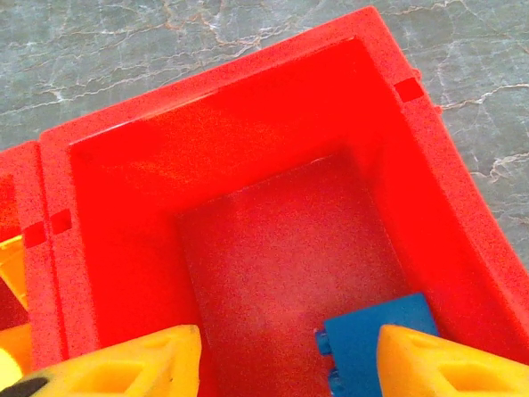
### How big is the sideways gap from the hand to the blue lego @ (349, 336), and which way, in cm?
right: 2.2

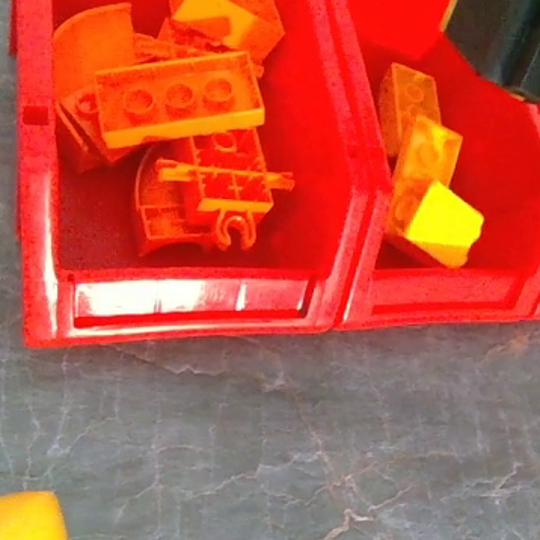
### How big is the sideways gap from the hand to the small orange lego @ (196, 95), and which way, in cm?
left: 6.4

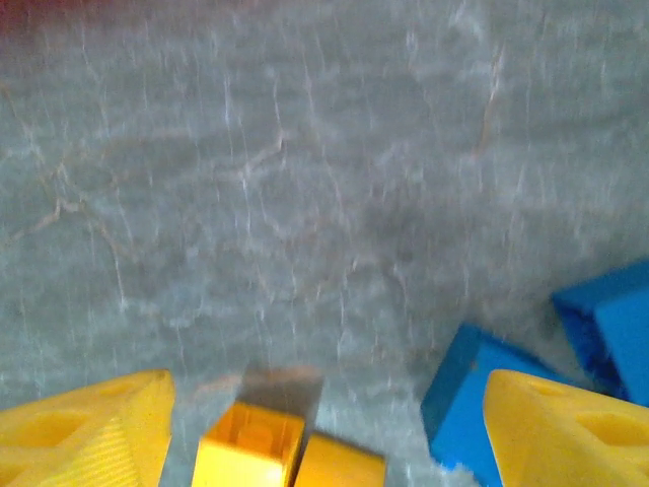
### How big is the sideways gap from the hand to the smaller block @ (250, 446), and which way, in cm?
left: 2.7

